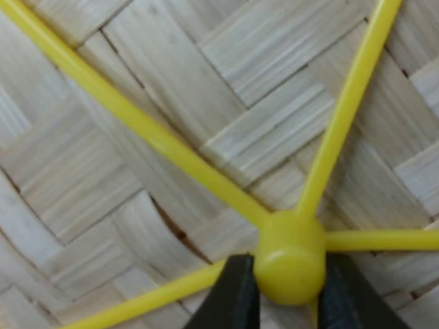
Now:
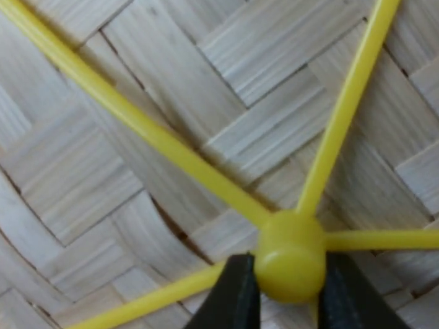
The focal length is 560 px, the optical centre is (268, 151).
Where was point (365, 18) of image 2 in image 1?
moved
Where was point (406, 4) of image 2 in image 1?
moved
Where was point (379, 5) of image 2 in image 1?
moved
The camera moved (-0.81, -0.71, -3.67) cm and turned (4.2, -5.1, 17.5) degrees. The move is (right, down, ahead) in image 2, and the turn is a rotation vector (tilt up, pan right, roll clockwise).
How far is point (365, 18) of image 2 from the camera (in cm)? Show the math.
Same point in image 1: it moved, so can't triangulate
Estimated depth ≈ 11.2 cm
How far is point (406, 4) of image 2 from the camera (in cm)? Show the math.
Same point in image 1: it moved, so can't triangulate
Estimated depth ≈ 11.1 cm
